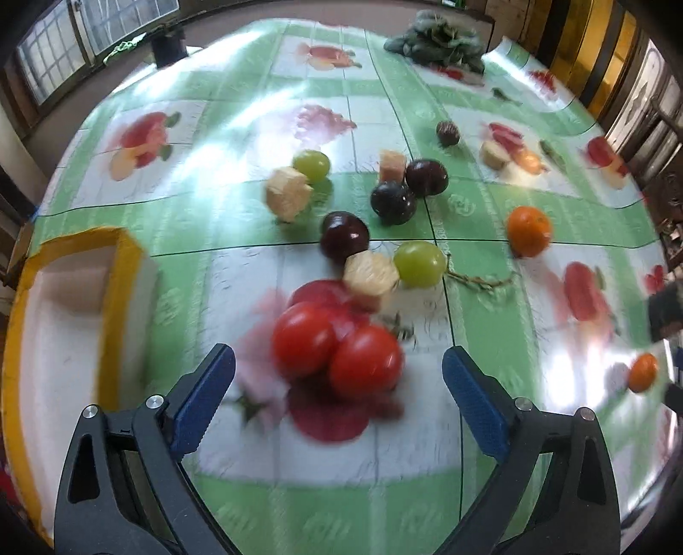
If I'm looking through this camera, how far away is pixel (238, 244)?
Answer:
around 158 mm
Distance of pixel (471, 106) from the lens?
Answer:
around 246 mm
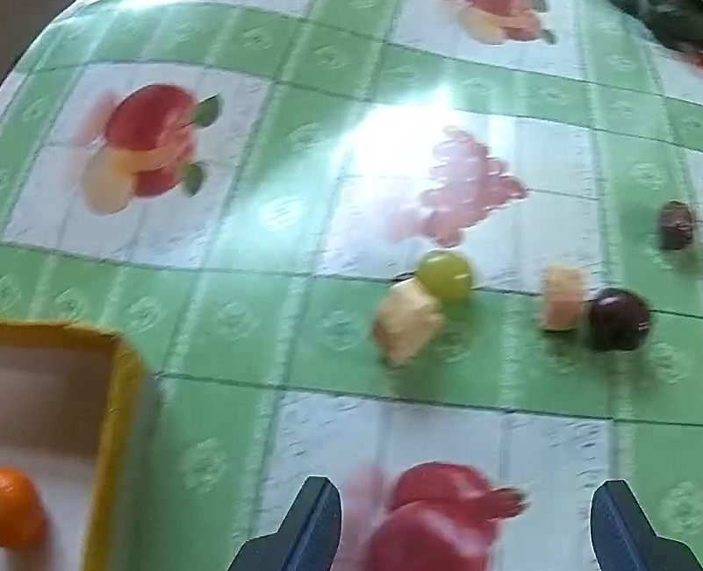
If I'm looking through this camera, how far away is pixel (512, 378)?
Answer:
around 220 mm
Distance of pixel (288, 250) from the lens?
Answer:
around 273 mm
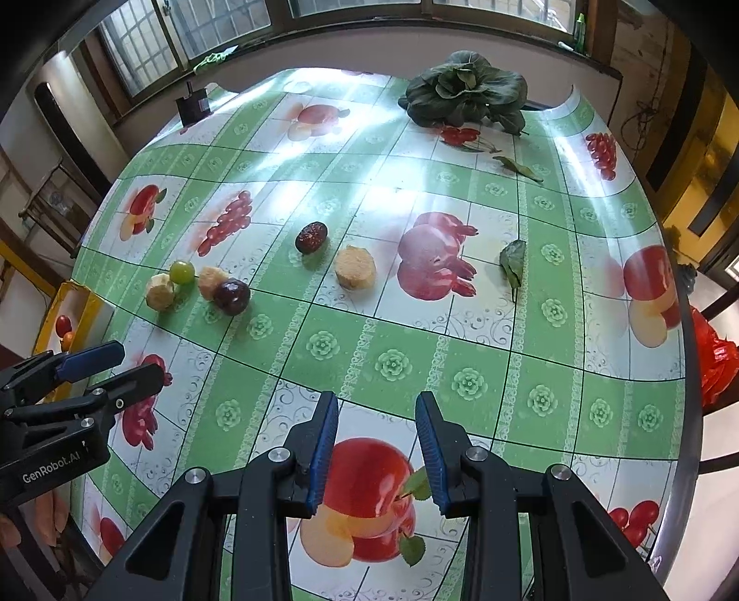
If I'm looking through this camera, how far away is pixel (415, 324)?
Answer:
around 190 mm
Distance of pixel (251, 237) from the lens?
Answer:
around 242 mm
